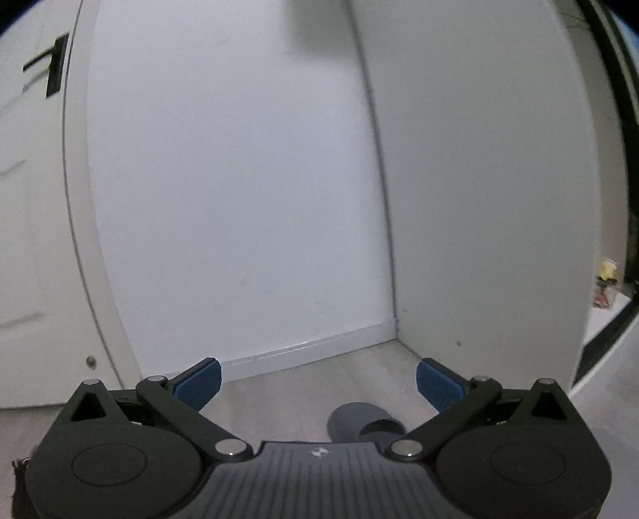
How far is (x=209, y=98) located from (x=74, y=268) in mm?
545

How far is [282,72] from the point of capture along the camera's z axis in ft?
2.05

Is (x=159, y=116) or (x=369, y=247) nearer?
(x=159, y=116)

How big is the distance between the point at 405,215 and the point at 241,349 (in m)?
0.53

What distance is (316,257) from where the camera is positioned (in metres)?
0.76

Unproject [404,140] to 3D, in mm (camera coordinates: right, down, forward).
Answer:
(178, -314, 607)

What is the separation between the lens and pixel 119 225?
59.0 centimetres

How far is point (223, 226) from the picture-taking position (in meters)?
0.67

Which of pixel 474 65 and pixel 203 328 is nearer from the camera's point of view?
pixel 474 65

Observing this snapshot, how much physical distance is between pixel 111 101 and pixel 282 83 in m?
0.45

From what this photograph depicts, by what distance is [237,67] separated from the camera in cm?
58.9

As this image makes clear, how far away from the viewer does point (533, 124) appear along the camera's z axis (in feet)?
0.94

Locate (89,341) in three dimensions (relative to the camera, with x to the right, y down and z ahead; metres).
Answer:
(-0.631, 0.165, 0.603)

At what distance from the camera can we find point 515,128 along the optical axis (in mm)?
319

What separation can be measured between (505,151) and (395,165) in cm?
34.4

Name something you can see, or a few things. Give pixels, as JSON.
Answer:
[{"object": "single dark grey slipper", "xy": [362, 424]}]

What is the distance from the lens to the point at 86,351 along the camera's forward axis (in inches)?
23.72
